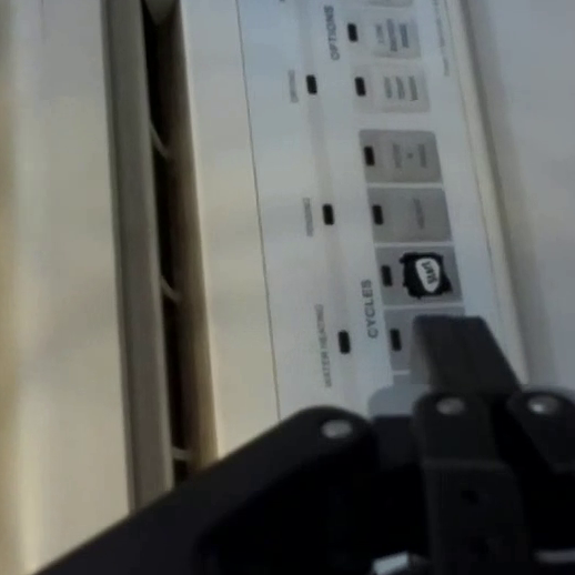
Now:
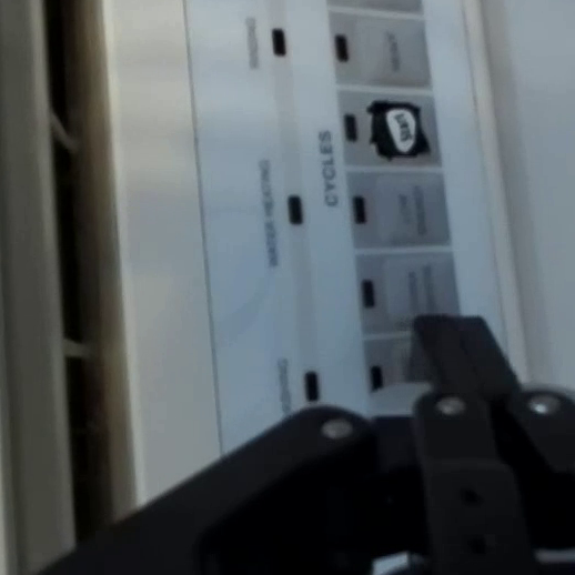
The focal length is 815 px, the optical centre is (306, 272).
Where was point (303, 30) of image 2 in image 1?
[347, 201]
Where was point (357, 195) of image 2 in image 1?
[393, 328]
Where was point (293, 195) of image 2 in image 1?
[342, 331]
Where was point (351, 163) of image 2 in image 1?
[387, 303]
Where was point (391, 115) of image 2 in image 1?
[419, 264]
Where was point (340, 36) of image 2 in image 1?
[376, 205]
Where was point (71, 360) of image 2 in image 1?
[178, 457]
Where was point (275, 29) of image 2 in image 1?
[325, 205]
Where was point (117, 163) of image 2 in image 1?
[209, 310]
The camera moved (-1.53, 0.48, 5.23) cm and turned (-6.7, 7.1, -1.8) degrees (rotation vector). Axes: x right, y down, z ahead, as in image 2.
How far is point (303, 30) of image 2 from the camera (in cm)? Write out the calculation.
In image 1: (347, 201)
Lens distortion: small
Without the rotation = (347, 201) rotated by (6.7, -7.1, 1.8) degrees = (249, 103)
Disparity in y = 103 - 30 = 73 px
Pixels from centre = 103 - 272 = -169 px
Depth = (focal length * move down - pixels from centre * move ahead) / disparity = (815 * 0.48 - (-169) * 5.23) / 73 = (391.2 - (-883.87)) / 73 = 1275.07 / 73 = 17.5 cm
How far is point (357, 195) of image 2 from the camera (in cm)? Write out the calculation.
In image 1: (393, 328)
Lens distortion: small
Without the rotation = (393, 328) rotated by (6.7, -7.1, 1.8) degrees = (291, 234)
Disparity in x = 291 - 357 = -66 px
Pixels from centre = 291 - 306 = -15 px
Depth = (focal length * move right - pixels from centre * move ahead) / disparity = (815 * (-1.53) - (-15) * 5.23) / (-66) = (-1246.95 - (-78.45)) / (-66) = -1168.5 / (-66) = 17.7 cm
